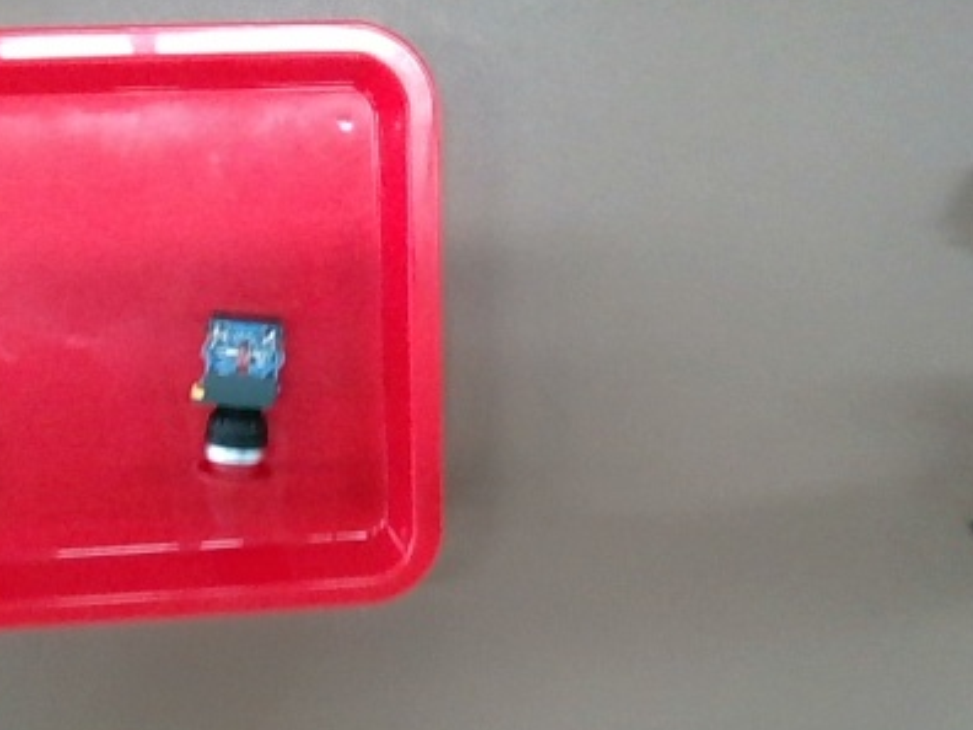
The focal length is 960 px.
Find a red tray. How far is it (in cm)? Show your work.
Position in the image: (15, 210)
Opposite edges: (16, 29), (30, 624)
Apparent size = sqrt((30 - 16)**2 + (624 - 29)**2) = 595 px
True size ~ 26.4 cm
Depth = focal length * true size / apparent size = 960 * 26.4 / 595 = 42.6 cm
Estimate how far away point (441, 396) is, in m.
0.44
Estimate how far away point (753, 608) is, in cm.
52.3
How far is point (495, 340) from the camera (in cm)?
46.3
